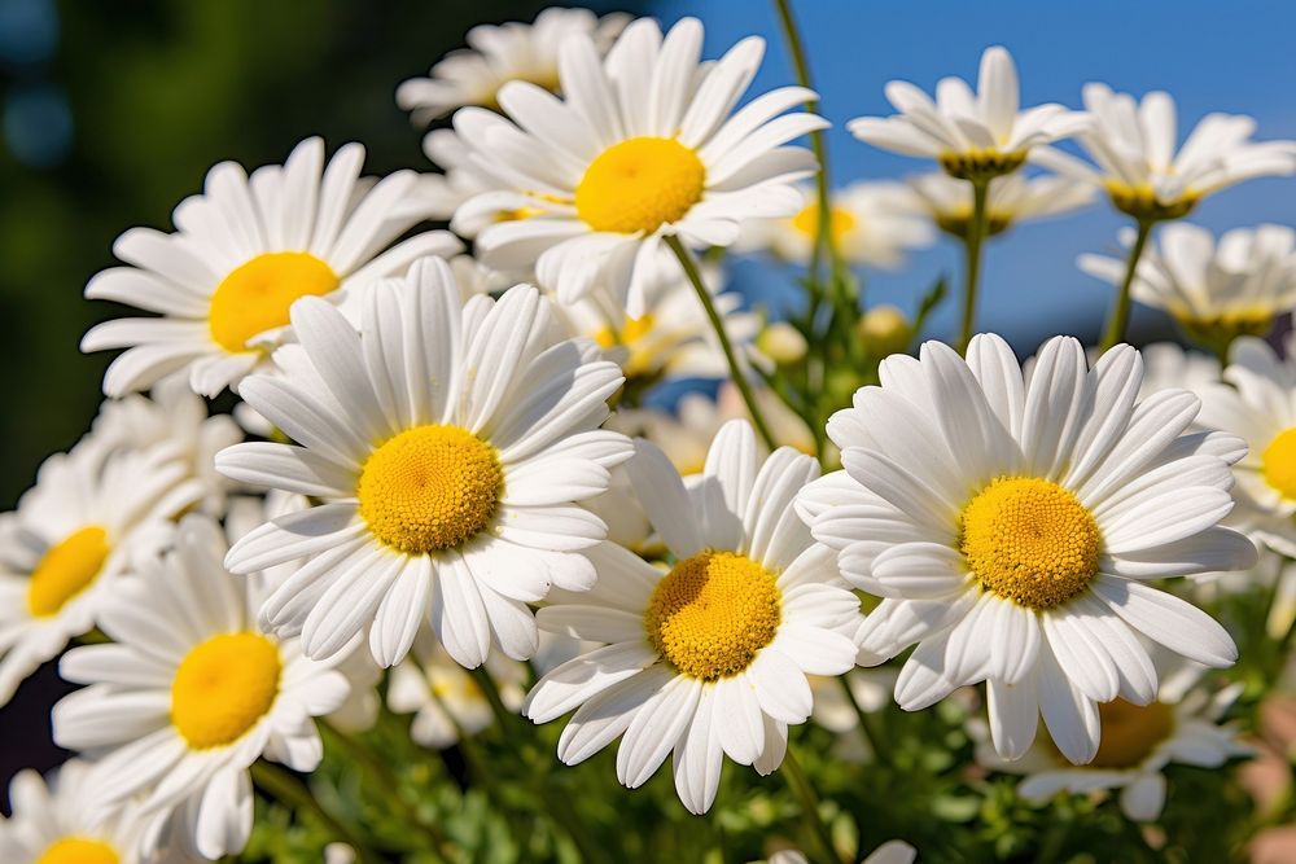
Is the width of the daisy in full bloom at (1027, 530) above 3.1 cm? Yes.
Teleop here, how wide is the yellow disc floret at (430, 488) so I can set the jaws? Width-wise, the yellow disc floret at (430, 488) comes in at 1.7 cm.
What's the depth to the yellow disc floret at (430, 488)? The yellow disc floret at (430, 488) lies at roughly 22.0 cm from the camera.
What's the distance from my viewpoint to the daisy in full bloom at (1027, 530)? The z-distance from the camera to the daisy in full bloom at (1027, 530) is 21.0 cm.
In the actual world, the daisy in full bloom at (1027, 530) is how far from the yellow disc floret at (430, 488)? The actual distance between the daisy in full bloom at (1027, 530) and the yellow disc floret at (430, 488) is close to 6.8 cm.
